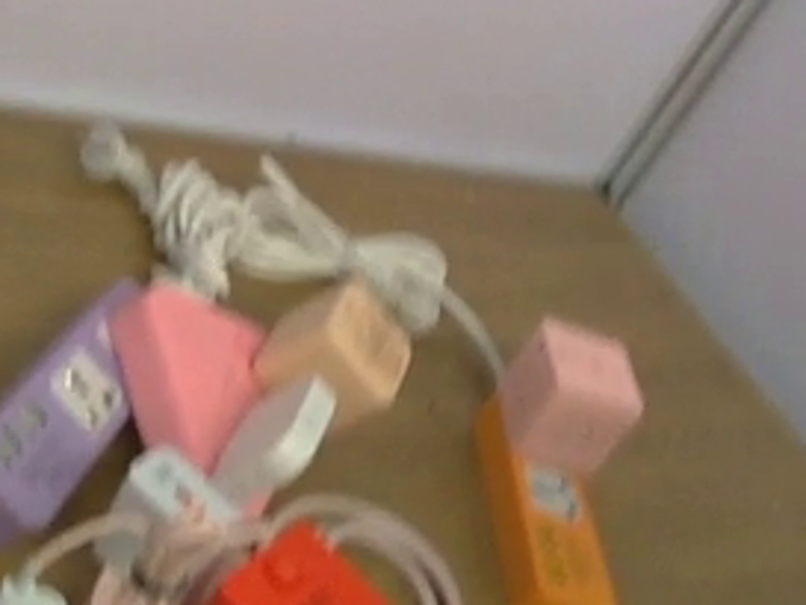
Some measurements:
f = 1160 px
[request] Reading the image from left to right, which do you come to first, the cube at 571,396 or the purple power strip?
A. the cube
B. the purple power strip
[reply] B
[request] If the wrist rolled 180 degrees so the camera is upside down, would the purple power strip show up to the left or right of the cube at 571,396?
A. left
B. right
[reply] B
